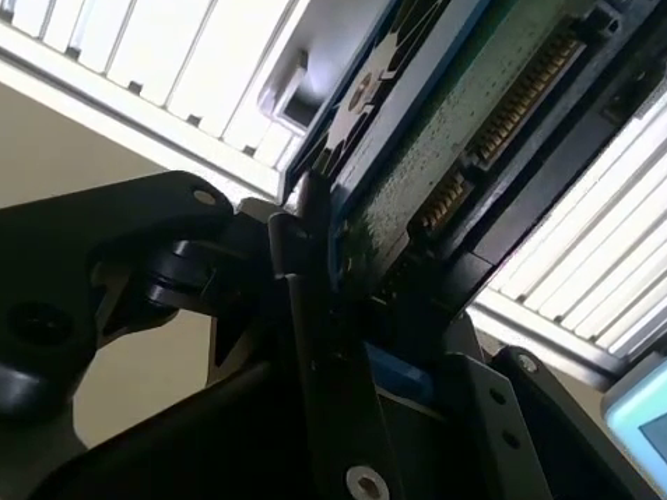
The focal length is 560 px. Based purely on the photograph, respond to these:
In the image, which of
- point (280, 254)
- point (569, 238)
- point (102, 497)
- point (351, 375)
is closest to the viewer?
point (102, 497)

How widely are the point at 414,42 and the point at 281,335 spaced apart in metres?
0.097

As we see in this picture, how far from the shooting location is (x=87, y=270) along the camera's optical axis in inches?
3.26

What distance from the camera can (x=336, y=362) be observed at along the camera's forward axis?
0.284 feet

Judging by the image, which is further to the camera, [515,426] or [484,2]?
[484,2]

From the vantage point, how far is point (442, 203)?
11.1cm

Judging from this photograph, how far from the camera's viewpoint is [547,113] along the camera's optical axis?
10.0 cm

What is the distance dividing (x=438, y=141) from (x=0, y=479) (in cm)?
9.4

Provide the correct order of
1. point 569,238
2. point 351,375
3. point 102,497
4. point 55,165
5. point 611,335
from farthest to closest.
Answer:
point 55,165 > point 611,335 > point 569,238 > point 351,375 > point 102,497

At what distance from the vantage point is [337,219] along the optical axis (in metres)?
0.138

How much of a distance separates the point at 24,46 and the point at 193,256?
1.010 ft

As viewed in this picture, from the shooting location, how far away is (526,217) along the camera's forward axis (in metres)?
0.107

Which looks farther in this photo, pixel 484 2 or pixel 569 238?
pixel 569 238

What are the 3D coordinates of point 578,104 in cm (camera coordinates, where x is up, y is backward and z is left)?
(2.6, -9.8, -4.3)

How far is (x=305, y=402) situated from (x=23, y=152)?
1400 millimetres

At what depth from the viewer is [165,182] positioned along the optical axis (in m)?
0.112

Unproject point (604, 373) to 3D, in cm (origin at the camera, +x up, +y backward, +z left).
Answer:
(-10.7, -48.1, -23.5)

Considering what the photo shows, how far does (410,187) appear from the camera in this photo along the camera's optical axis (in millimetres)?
119

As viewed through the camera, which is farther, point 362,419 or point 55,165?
point 55,165

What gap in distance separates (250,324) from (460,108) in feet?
0.200

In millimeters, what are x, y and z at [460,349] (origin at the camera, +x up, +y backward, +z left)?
(-21, -119, -27)

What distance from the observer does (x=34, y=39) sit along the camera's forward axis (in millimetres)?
333

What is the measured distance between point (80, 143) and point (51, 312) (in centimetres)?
130.7
